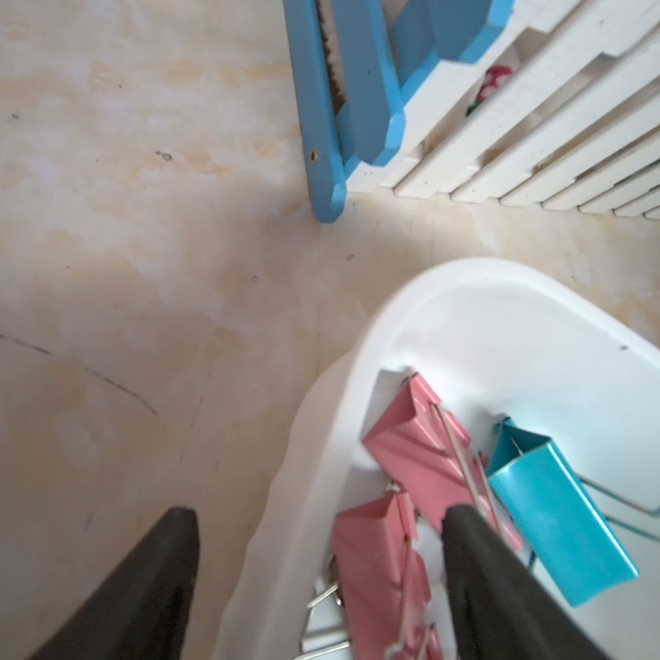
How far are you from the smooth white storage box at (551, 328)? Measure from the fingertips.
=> Roughly 8.4 cm
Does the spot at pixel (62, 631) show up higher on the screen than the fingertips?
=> No
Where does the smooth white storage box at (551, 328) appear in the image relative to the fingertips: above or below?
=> Above
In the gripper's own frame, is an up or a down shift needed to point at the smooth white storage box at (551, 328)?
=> Up
